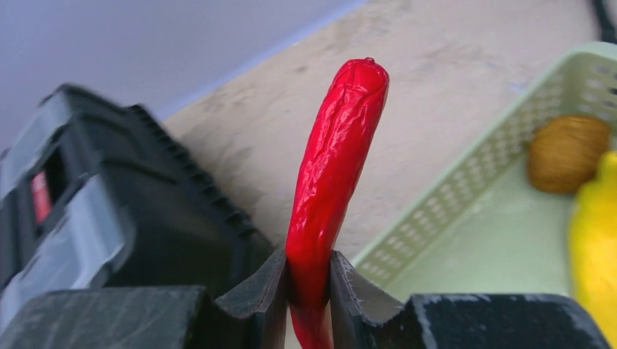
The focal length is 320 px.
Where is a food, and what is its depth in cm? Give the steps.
Pixel: (568, 145)
Opposite edges: (566, 193), (570, 116)
Apparent span = sqrt((570 - 566)**2 + (193 - 116)**2) = 77 px
True span ~ 6.1 cm
Depth = focal length * true span / apparent span = 320 * 6.1 / 77 = 25.4 cm
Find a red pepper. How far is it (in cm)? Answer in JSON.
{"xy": [354, 101], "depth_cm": 11.1}
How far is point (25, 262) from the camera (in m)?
0.276
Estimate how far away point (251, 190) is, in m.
0.462
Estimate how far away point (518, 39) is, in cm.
34.1
